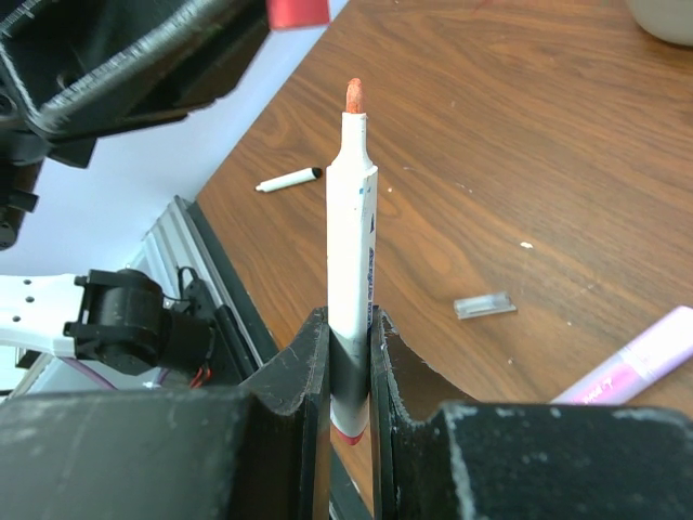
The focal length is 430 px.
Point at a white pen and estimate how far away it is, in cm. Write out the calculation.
Pixel: (352, 173)
Edge pixels: (327, 262), (374, 262)
Apparent size = 374 - 327 = 47 px
Real size ≈ 1.2 cm
Distance from the camera = focal length × real size / apparent size = 430 × 1.2 / 47 = 11.0 cm
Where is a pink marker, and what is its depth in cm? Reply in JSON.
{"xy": [663, 347], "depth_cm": 23.5}
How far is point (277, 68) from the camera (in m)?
0.634
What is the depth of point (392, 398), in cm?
7.5
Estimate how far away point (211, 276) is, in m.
0.543
